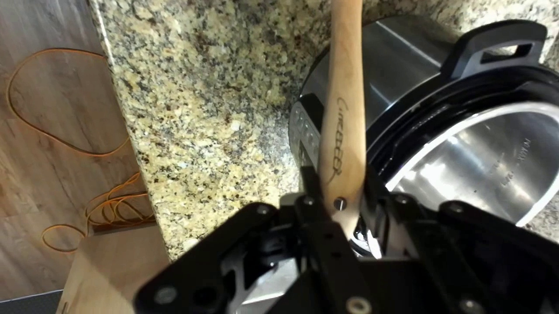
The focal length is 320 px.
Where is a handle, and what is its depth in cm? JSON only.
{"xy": [521, 33], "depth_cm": 22.3}
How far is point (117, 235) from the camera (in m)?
1.514
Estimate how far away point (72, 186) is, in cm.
142.5
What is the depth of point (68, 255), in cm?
165.5
